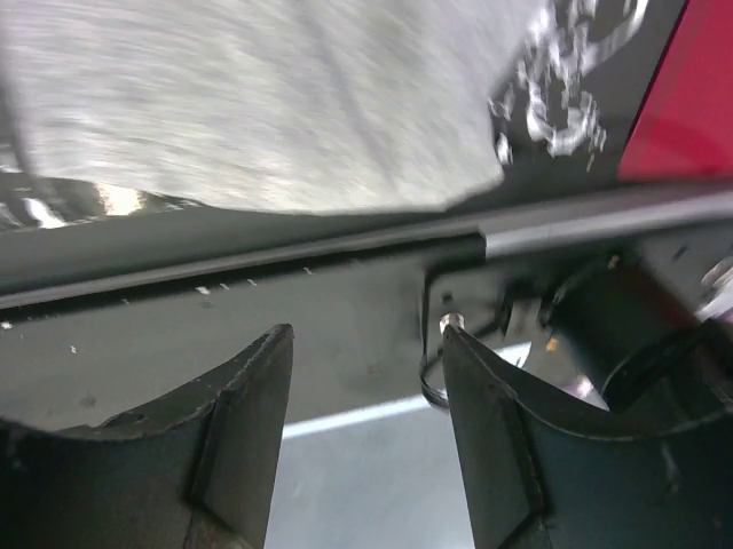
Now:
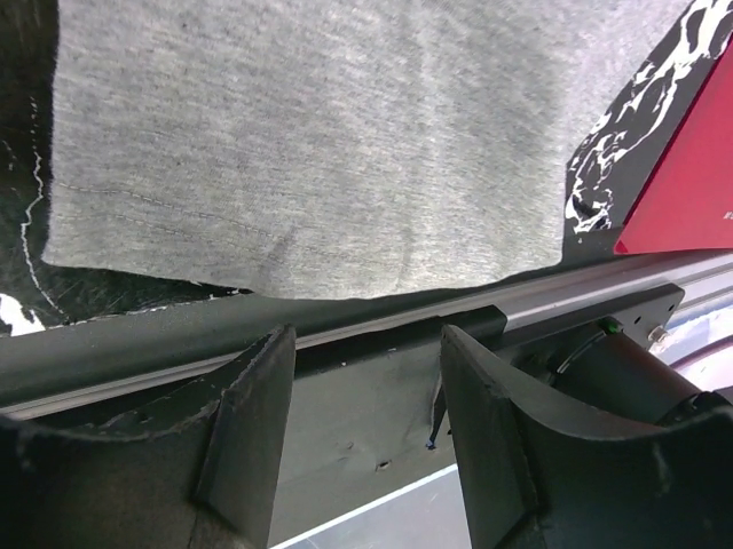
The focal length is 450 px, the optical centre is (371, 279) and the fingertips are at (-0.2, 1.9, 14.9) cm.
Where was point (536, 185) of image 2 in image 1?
[448, 103]
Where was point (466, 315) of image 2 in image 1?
[448, 240]
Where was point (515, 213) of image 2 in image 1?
[436, 131]
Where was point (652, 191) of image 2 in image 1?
[653, 106]
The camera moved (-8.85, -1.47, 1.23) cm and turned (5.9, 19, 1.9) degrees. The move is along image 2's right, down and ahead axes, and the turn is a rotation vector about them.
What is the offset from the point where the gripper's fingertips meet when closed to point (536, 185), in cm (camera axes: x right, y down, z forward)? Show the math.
Match in image 1: (448, 103)
Lens distortion: small
Corrected for the turn = (448, 103) rotated by (-5.9, -19, -1.9) degrees = (292, 155)
Shift in x = 292 - 536 = -244 px
Pixels from centre = 292 - 371 = -79 px
Depth = (focal length * move right - pixels from centre * move ahead) / shift = (450 * (-8.85) - (-79) * 1.23) / (-244) = (-3982.5 - (-97.17)) / (-244) = -3885.33 / (-244) = 15.9 cm
Right of the camera = (x - centre x) * depth / focal length = (536 - 371) * 15.9 / 450 = 5.8 cm
Down from the camera = (y - centre y) * depth / focal length = (185 - 279) * 15.9 / 450 = -3.3 cm
From the fingertips = (right, down, depth) - fingertips = (5.8, -3.3, 15.9) - (-0.2, 1.9, 14.9) = (6.0, -5.2, 1.0) cm
Is that point where the fingertips would close? no
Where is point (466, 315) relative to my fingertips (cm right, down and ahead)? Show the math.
Match in image 1: (448, 240)
Lens distortion: small
Corrected for the turn = (448, 240) rotated by (-5.9, -19, -1.9) degrees = (297, 287)
Shift in x = 297 - 466 = -169 px
Pixels from centre = 297 - 371 = -74 px
Depth = (focal length * move right - pixels from centre * move ahead) / shift = (450 * (-8.85) - (-74) * 1.23) / (-169) = (-3982.5 - (-91.02)) / (-169) = -3891.48 / (-169) = 23.0 cm
Right of the camera = (x - centre x) * depth / focal length = (466 - 371) * 23.0 / 450 = 4.9 cm
Down from the camera = (y - centre y) * depth / focal length = (315 - 279) * 23.0 / 450 = 1.8 cm
From the fingertips = (right, down, depth) - fingertips = (4.9, 1.8, 23.0) - (-0.2, 1.9, 14.9) = (5.1, -0.1, 8.1) cm
Is that point where the fingertips would close? no
